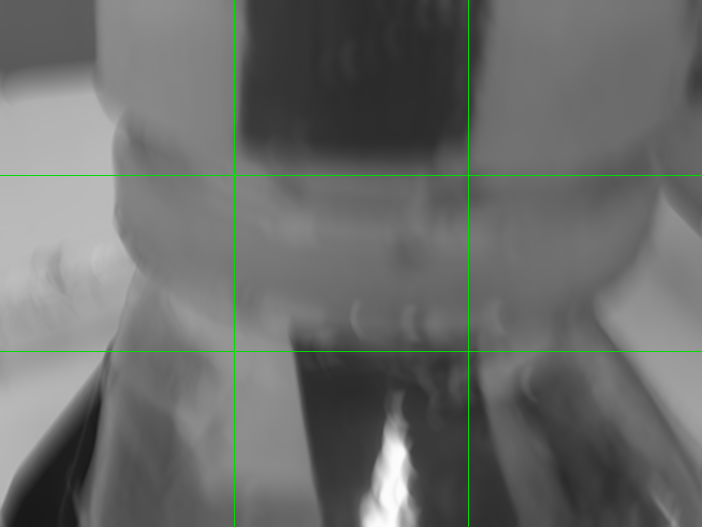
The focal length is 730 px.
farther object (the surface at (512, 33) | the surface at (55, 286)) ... The surface at (55, 286).
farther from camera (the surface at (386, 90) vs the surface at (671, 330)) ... The surface at (671, 330).
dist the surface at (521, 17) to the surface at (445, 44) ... 0.9cm.
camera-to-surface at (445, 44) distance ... 7.4cm.
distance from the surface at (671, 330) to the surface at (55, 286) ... 21.0cm.
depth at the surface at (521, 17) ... 7.5cm.
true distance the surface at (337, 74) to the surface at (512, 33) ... 1.8cm.
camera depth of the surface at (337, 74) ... 7.5cm.
